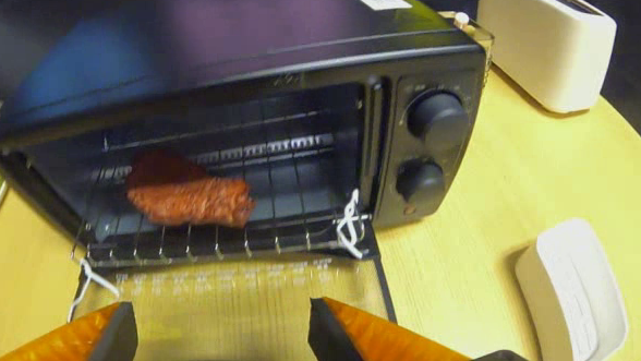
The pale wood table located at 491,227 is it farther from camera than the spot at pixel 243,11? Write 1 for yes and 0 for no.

1

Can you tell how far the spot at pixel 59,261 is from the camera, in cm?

28.4 cm

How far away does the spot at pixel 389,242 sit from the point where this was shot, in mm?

302 mm

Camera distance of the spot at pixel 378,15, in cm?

20.5 cm

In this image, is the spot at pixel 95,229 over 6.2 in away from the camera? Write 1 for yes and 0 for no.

1

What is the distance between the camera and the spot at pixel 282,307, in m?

0.264 m

